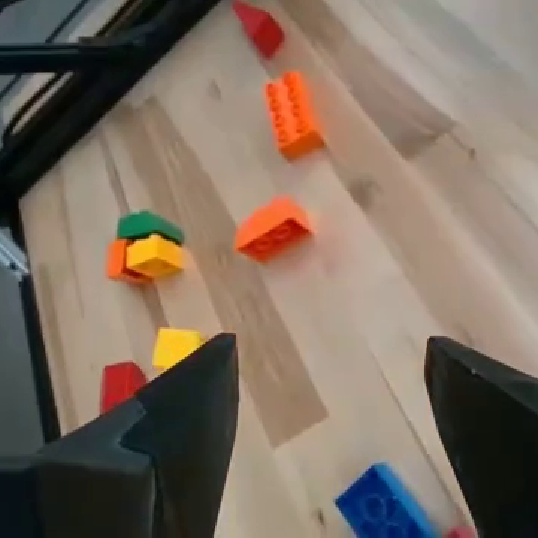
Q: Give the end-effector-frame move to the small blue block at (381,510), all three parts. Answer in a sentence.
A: Using the gripper's own axes, the move from the fingertips to the small blue block at (381,510) is 0.037 metres to the right, 0.152 metres down and 0.099 metres forward.
